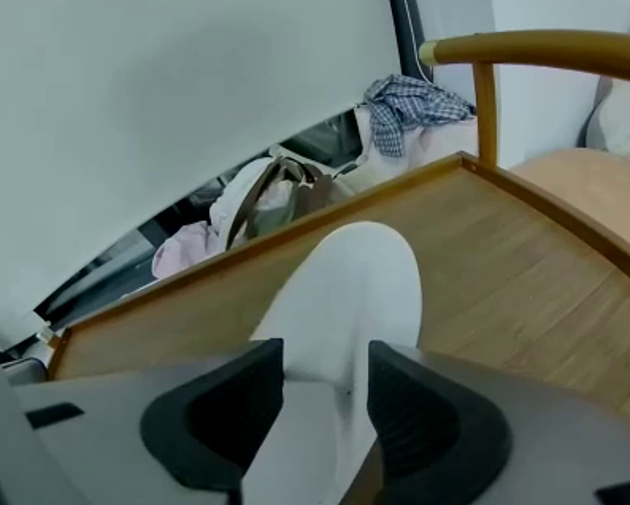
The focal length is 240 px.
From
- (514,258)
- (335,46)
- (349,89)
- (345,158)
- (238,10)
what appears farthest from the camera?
(345,158)

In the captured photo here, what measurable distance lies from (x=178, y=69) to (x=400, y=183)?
533mm

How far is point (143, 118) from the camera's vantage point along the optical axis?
438 mm

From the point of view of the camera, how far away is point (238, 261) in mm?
255

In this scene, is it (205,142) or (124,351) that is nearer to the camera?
(124,351)

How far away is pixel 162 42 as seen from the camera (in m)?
0.35

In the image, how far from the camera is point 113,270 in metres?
0.92

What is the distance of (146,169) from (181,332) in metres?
0.51

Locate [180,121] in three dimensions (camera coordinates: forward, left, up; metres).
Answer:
(0.473, 0.321, 0.299)

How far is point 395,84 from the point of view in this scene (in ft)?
1.42

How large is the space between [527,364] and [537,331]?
21 mm

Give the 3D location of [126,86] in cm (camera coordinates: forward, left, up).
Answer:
(37.9, 42.6, 35.3)

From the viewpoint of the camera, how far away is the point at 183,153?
1.718 ft

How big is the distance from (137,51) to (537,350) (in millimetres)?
731

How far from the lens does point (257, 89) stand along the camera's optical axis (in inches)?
18.91

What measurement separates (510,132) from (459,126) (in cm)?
17.0

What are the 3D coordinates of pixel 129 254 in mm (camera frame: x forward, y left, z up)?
(928, 826, -26)

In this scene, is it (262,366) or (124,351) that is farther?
(124,351)

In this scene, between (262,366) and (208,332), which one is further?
(208,332)

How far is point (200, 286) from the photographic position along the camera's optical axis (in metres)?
0.26

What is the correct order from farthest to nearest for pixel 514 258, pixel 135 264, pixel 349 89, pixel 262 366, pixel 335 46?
1. pixel 135 264
2. pixel 349 89
3. pixel 335 46
4. pixel 514 258
5. pixel 262 366

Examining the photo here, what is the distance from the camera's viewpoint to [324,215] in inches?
9.55

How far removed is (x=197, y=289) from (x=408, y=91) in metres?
0.53
